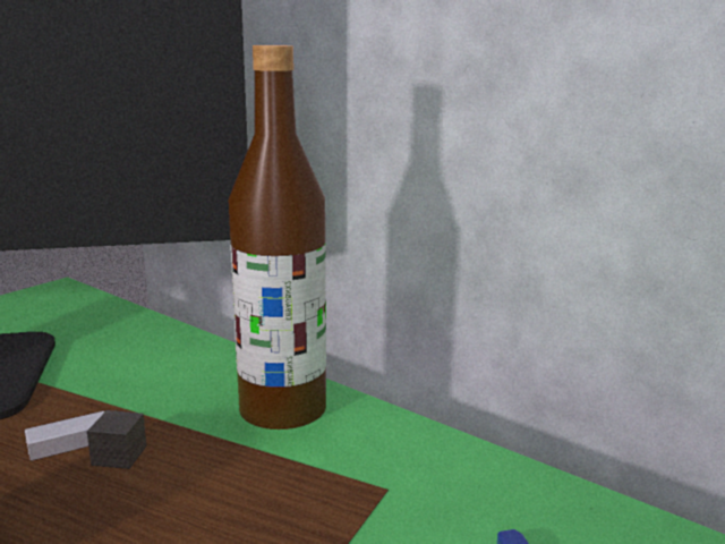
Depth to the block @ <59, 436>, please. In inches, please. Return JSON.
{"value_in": 21.3}
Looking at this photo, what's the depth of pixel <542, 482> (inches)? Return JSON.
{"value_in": 20.6}
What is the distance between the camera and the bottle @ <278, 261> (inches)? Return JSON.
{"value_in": 21.2}
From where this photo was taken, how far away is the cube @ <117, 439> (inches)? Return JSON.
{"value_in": 20.5}
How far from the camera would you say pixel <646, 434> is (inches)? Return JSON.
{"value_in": 24.5}
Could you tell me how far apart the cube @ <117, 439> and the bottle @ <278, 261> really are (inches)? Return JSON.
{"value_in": 6.9}
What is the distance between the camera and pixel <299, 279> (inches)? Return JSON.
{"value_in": 21.6}
